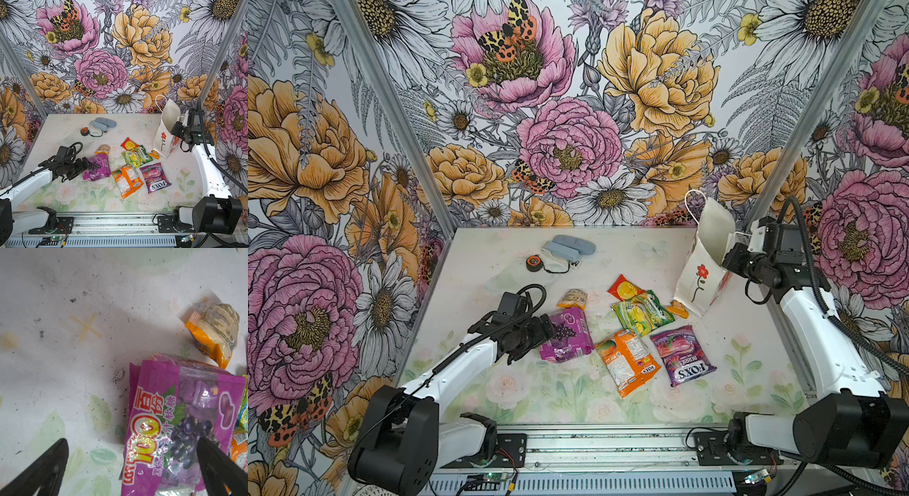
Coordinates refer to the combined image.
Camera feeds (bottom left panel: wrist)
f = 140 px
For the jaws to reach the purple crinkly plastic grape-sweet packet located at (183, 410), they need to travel 4.5 cm right, 0.0 cm up and 3.2 cm forward.
